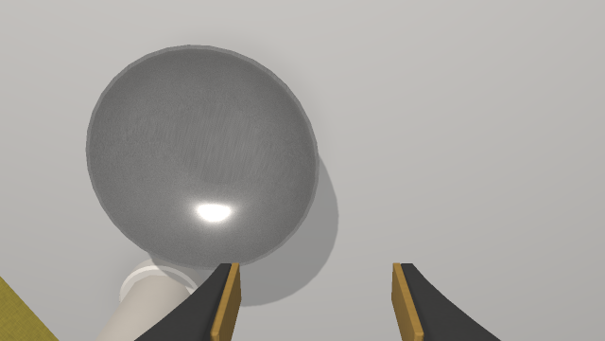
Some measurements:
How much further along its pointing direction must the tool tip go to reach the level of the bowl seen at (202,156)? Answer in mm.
338 millimeters forward.

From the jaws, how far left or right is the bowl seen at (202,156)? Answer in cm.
10.8 centimeters to the left.

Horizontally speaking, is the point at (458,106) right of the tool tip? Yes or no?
Yes.

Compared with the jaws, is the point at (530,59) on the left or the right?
Right!

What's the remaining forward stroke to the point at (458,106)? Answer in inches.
Something like 13.2 inches.

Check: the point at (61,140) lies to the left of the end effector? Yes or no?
Yes.

